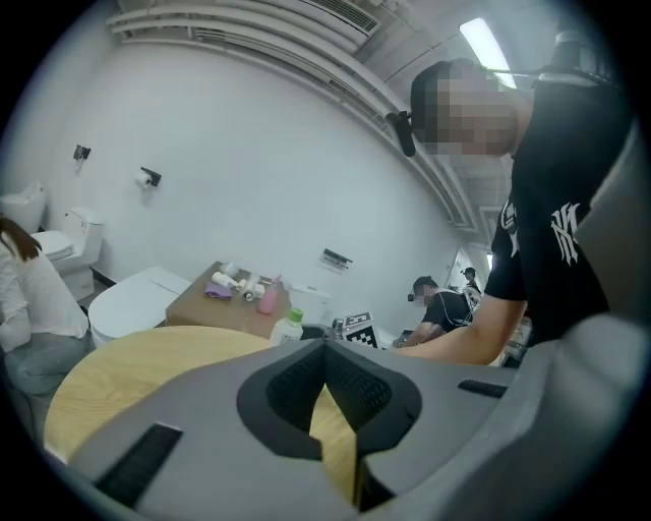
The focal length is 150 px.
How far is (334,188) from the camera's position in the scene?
49.09 inches

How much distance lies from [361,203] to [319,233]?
1.664 ft

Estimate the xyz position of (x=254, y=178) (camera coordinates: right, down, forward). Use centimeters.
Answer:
(-50.0, -59.6, 98.4)

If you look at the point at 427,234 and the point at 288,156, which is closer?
the point at 288,156

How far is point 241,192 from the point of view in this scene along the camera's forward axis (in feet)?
3.19

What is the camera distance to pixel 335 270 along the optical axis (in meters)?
1.43

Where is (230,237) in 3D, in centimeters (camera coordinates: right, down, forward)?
(-68.0, -17.0, 101.5)

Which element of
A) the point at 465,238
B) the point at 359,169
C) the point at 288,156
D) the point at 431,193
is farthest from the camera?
the point at 465,238

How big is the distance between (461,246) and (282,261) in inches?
132.26

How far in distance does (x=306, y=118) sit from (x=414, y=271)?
6.973ft

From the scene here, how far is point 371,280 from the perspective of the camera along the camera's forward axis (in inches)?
65.11

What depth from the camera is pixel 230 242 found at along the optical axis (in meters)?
1.02

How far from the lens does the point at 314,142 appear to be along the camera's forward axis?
1.08m

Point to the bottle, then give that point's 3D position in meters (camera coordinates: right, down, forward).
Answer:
(288, 327), at (-0.069, 0.128, 0.282)

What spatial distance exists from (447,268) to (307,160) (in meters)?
2.88

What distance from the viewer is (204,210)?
0.89 m

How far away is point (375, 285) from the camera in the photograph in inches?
66.84

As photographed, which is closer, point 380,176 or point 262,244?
point 262,244
